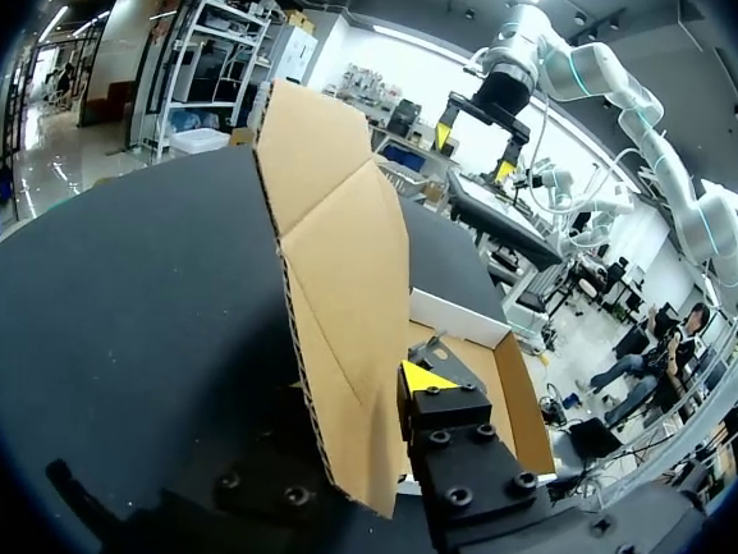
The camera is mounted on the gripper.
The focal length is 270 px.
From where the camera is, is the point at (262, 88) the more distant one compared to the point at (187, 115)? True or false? false
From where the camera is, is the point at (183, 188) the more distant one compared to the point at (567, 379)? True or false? false
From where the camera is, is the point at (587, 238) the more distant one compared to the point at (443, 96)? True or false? false
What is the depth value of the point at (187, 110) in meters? The distance between the camera and the point at (187, 110) comes out to 2.09m.
